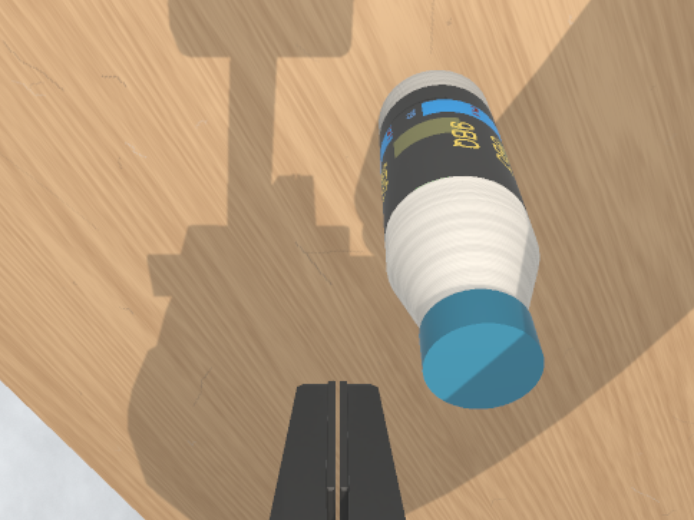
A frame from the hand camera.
[INFO] less depth (pixel (687, 406) vs the bottle located at (459, 241)): the bottle located at (459, 241)
[INFO] pixel (634, 281) camera depth: 0.343 meters
[INFO] closer to camera (pixel (551, 49) vs pixel (79, 194)): pixel (551, 49)
